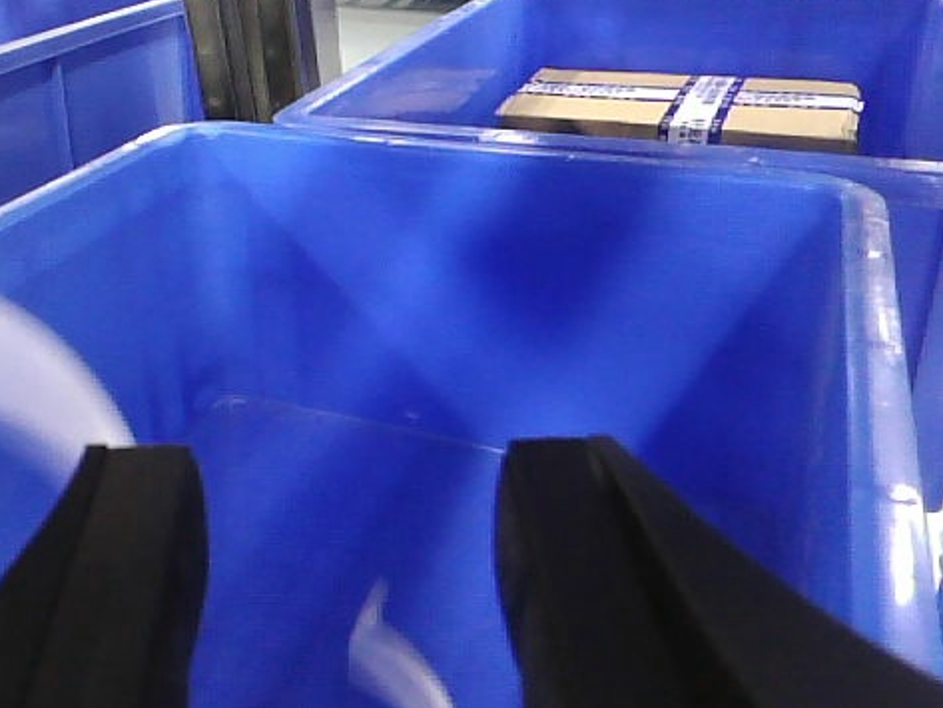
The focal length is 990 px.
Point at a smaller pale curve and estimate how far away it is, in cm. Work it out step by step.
Location: (395, 681)
Edges: (374, 695), (427, 663)
Span in pixels = √((427 − 374)² + (695 − 663)²) = 62 px
Physical span ≈ 2.4 cm
Distance = focal length × physical span / span in pixels = 990 × 2.4 / 62 = 38.3 cm
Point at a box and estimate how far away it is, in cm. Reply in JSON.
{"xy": [684, 106], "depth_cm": 76.7}
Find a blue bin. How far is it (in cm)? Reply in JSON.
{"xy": [505, 276], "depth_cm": 45.9}
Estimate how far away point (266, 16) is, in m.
0.76
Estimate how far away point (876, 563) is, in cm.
20.1
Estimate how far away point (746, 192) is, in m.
0.40
